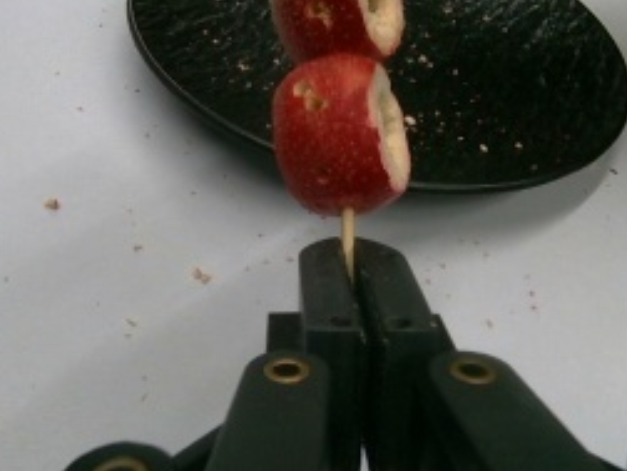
The spot at pixel (x=615, y=235) sits 201 mm from the camera.
Between the spot at pixel (x=83, y=432) and the spot at pixel (x=337, y=145), the one that comes first in depth is the spot at pixel (x=337, y=145).
The spot at pixel (x=506, y=66) and the spot at pixel (x=568, y=235) differ in depth, and the closer of them is the spot at pixel (x=568, y=235).
Looking through the camera, the spot at pixel (x=605, y=247) is about 196 mm away.
The camera sees the spot at pixel (x=93, y=434) at a depth of 127 mm.
